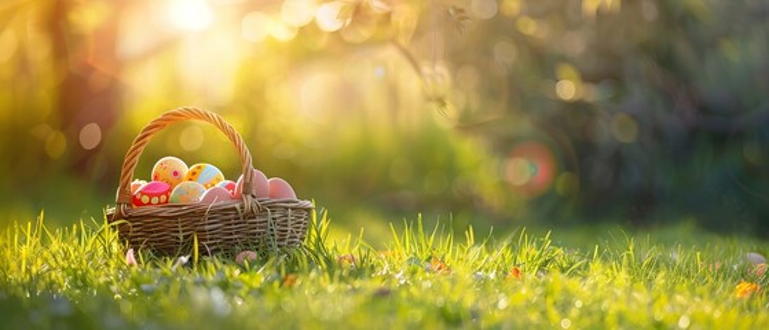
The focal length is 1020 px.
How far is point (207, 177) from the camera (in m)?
4.22
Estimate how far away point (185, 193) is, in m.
3.94
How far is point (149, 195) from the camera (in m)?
3.97
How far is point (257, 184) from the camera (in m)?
3.97
